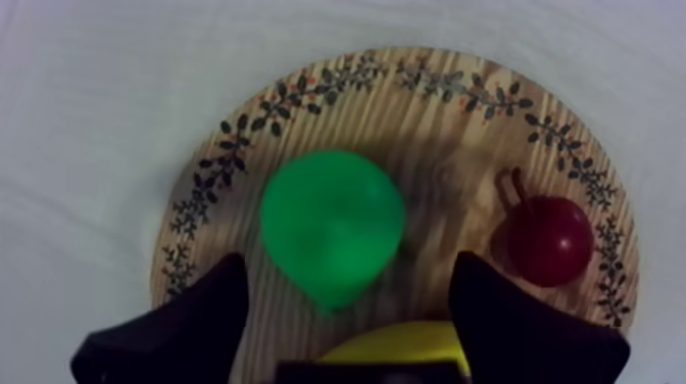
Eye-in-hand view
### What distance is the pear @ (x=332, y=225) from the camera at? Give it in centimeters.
Close to 17.1 centimeters.

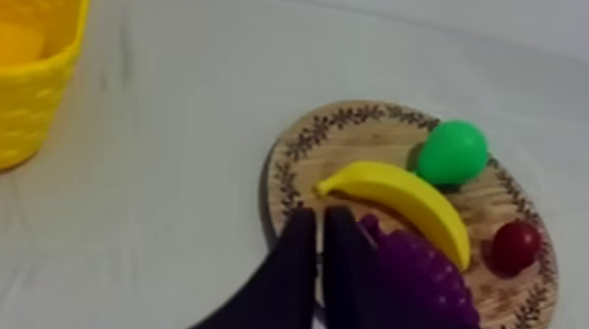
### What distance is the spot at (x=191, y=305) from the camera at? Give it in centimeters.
Close to 37.3 centimeters.

